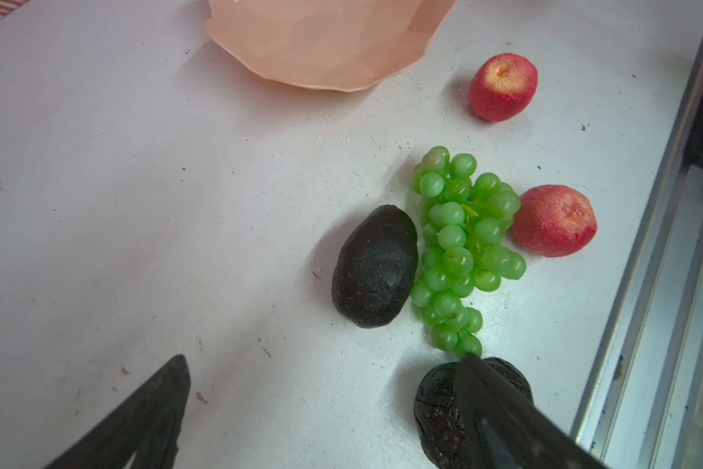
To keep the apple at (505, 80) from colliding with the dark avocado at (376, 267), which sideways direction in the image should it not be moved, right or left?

Left.

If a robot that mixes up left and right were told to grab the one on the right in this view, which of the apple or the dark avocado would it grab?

The dark avocado.

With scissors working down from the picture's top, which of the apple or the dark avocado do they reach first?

The apple.

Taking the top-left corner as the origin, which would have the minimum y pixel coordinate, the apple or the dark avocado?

The apple.

